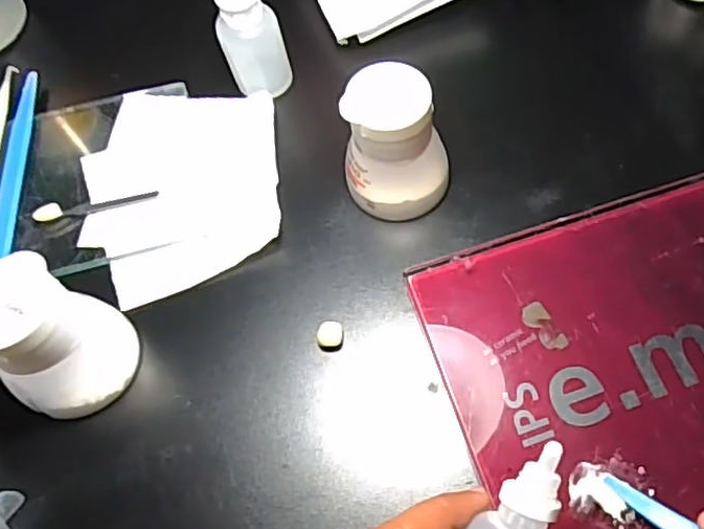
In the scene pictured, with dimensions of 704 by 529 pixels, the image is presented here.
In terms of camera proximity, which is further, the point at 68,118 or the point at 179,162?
the point at 68,118

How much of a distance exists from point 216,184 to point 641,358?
22.2 cm

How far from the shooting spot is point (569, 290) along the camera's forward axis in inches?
11.32

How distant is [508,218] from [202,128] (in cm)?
16.7

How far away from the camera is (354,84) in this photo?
0.284 meters

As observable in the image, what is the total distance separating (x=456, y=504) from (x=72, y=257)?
22.1 centimetres

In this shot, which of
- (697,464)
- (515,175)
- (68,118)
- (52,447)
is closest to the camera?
(697,464)

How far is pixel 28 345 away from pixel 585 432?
21.4 cm

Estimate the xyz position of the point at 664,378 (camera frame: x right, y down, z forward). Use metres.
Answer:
(0.134, 0.049, 0.266)

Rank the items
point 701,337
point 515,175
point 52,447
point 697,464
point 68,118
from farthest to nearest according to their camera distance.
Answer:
point 68,118 > point 515,175 > point 52,447 > point 701,337 > point 697,464

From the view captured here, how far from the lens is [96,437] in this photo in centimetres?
29.7

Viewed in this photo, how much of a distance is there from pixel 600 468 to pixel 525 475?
0.055m

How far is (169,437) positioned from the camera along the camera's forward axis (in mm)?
293

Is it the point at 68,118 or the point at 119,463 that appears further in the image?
the point at 68,118

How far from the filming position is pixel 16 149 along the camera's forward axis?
1.182 ft

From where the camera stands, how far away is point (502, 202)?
1.059ft

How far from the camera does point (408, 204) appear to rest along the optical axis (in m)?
0.314

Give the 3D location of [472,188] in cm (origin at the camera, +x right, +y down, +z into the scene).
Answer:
(6.1, -3.8, 32.7)

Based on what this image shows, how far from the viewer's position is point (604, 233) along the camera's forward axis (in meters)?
0.298

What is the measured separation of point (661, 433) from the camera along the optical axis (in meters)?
0.251

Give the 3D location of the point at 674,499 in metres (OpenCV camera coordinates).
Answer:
(0.124, 0.091, 0.238)

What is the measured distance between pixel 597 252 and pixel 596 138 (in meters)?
0.074

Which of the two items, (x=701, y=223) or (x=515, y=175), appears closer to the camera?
(x=701, y=223)
